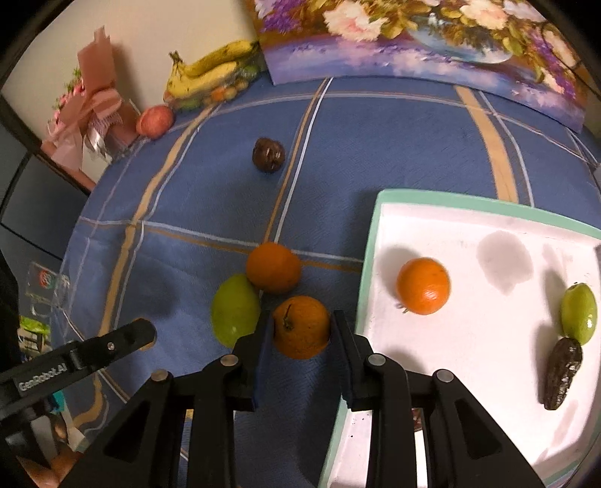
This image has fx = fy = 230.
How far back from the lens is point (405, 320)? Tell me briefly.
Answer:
In this image, the depth of point (405, 320) is roughly 13.2 cm.
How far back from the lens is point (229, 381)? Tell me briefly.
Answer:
In this image, the depth of point (229, 381) is roughly 6.8 cm.
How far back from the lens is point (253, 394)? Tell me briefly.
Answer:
In this image, the depth of point (253, 394) is roughly 6.2 cm.
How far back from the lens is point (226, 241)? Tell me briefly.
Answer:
In this image, the depth of point (226, 241) is roughly 19.8 cm.
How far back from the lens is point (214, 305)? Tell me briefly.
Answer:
In this image, the depth of point (214, 305) is roughly 14.4 cm.
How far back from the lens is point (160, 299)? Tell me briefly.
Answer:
In this image, the depth of point (160, 299) is roughly 19.9 cm.
